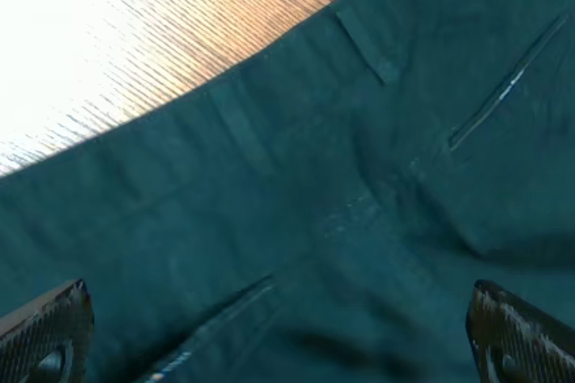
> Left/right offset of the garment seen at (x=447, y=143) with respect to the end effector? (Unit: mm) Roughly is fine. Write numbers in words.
ninety-five millimetres right
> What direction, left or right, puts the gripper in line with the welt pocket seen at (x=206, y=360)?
left
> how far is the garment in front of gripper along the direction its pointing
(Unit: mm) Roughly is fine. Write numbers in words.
one hundred fifty millimetres
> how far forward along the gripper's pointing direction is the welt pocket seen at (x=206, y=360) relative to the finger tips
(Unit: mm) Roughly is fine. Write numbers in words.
sixty-eight millimetres
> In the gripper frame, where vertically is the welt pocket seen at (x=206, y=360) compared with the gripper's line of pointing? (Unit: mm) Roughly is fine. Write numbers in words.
one hundred eight millimetres down
